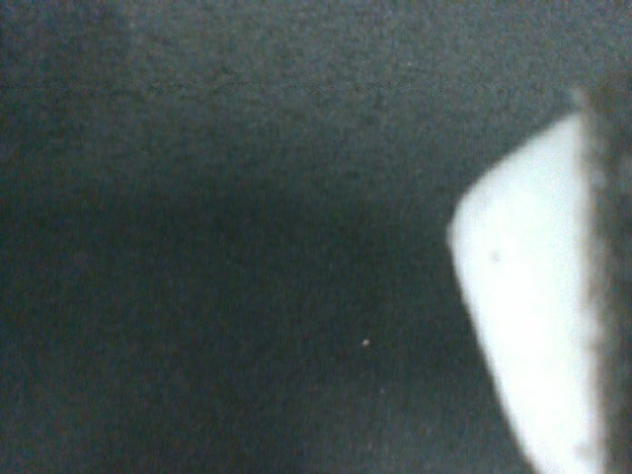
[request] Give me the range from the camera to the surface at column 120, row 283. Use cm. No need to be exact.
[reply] Approximately 12 centimetres.
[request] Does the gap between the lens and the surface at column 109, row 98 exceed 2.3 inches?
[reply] yep
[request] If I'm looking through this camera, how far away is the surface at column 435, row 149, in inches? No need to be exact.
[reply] I'd say 5 inches.
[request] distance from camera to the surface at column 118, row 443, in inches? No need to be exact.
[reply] Its depth is about 5 inches.
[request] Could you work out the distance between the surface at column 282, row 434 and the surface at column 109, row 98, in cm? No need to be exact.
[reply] It's about 8 centimetres.
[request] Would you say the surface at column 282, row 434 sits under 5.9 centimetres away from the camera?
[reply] nope
